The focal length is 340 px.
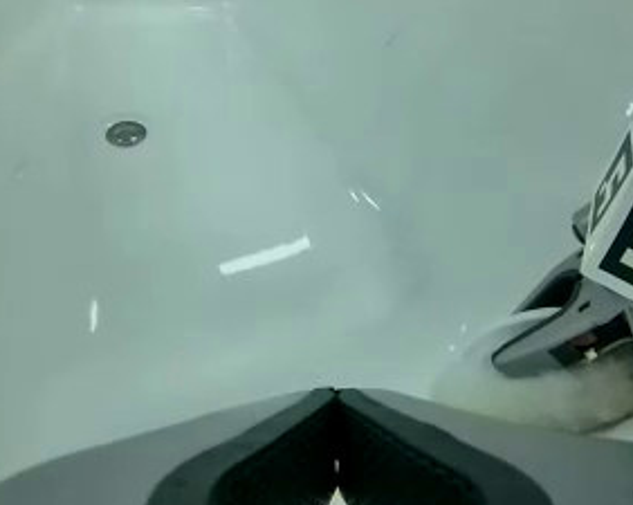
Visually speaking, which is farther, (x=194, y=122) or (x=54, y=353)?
(x=194, y=122)

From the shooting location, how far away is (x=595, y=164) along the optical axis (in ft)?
0.98

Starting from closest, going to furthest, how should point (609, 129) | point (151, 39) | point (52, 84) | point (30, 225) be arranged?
point (609, 129), point (30, 225), point (52, 84), point (151, 39)

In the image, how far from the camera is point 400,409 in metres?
0.10

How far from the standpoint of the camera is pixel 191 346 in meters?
0.36

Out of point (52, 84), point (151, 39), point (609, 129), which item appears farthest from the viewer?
point (151, 39)

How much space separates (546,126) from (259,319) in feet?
1.34

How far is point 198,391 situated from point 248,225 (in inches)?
9.02

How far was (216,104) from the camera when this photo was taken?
59.2 cm

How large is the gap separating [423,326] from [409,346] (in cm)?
3.7

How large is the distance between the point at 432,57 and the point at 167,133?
1.422ft

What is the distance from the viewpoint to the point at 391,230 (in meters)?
0.52

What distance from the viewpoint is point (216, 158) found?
1.713ft

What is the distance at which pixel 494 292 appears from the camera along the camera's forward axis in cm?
42.5

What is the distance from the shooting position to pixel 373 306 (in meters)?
0.44

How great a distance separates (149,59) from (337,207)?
0.52m

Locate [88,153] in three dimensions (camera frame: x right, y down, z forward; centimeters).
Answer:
(-35.2, -14.7, 45.6)

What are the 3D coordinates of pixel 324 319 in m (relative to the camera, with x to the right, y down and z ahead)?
(0.010, 0.084, 0.418)

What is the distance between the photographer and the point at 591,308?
0.18 meters

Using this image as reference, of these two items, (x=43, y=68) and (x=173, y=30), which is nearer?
(x=43, y=68)

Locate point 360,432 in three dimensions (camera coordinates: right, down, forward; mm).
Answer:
(13, 56, 98)

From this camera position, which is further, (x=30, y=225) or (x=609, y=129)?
(x=30, y=225)

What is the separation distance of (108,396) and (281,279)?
0.24 meters
